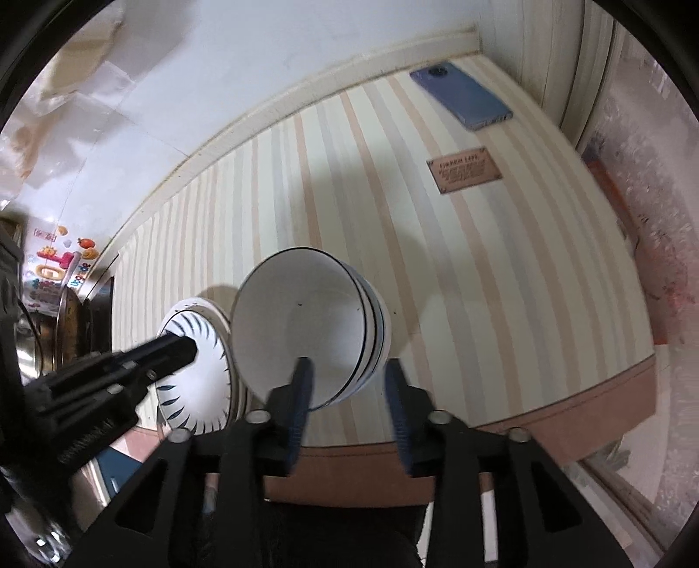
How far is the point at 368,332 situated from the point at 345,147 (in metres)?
0.264

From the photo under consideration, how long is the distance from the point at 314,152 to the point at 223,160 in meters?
0.205

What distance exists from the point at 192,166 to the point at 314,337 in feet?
1.390

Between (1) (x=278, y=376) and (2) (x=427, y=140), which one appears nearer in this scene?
(1) (x=278, y=376)

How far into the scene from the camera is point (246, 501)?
0.044 metres

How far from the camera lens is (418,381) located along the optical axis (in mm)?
233

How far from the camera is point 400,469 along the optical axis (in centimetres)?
22.1

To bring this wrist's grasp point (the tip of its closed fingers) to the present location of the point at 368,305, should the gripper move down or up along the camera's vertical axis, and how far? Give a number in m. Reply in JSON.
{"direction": "up", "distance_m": 0.031}

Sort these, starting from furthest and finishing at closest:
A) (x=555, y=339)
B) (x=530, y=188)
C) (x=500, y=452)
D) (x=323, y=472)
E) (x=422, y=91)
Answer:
(x=422, y=91)
(x=323, y=472)
(x=530, y=188)
(x=555, y=339)
(x=500, y=452)

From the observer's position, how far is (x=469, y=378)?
217 millimetres

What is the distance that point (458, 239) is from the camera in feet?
0.791

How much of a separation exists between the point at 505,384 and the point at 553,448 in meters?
0.091

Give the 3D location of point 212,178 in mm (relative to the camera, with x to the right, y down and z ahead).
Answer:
(-243, -213, 410)

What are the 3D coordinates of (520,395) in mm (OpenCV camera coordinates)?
(156, 89, 195)

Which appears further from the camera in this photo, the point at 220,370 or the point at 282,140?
the point at 282,140

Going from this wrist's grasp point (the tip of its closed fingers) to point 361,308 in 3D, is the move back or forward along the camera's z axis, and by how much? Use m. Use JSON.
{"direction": "forward", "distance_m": 0.027}

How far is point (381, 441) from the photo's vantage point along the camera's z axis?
0.235 metres

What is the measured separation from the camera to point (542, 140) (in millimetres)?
215

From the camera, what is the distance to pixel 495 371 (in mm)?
209

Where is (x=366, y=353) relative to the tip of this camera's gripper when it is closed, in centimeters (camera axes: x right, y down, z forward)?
(1.0, -0.3, 2.7)

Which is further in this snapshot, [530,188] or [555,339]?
[530,188]

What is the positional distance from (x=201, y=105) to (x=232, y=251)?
25.7cm

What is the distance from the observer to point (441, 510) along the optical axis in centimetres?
4.3

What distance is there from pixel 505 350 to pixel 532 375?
0.122 ft

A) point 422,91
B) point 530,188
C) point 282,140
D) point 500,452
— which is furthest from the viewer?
point 282,140

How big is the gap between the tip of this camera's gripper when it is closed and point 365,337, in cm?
2.9

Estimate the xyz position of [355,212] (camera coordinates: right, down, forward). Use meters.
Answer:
(0.009, -0.093, 0.287)
